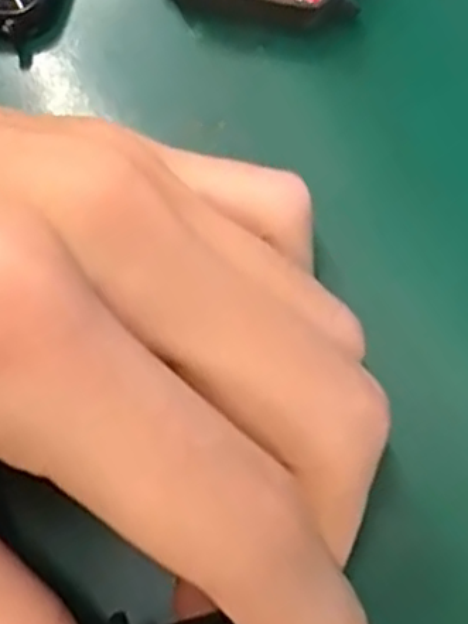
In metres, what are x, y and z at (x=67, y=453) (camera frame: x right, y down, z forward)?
(-0.020, 0.017, 0.100)

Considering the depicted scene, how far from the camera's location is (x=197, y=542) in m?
0.11

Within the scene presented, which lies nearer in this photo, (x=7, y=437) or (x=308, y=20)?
(x=7, y=437)

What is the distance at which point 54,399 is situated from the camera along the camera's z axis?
96 mm

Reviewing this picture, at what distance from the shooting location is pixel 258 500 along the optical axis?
0.11 metres

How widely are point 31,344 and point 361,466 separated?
5.8cm

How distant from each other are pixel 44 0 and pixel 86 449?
13.3cm

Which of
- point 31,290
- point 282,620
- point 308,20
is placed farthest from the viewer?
point 308,20

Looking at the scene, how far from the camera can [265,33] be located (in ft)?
0.61

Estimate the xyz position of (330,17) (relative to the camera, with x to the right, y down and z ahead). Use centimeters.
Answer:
(2.2, -6.7, 18.5)

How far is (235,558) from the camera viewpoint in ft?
0.36

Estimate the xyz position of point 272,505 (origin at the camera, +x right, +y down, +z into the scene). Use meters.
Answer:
(0.005, 0.025, 0.109)

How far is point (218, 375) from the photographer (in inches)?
4.67

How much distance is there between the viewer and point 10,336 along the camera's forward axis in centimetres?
9.2

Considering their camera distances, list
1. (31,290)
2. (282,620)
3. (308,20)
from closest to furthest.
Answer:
(31,290) → (282,620) → (308,20)

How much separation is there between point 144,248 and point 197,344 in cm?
1.6

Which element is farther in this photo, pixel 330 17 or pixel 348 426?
pixel 330 17

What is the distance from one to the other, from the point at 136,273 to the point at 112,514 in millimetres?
31

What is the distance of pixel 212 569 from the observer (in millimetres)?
110

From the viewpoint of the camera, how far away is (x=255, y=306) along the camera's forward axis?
0.12 meters

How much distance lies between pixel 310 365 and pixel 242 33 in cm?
10.1

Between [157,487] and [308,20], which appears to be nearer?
[157,487]
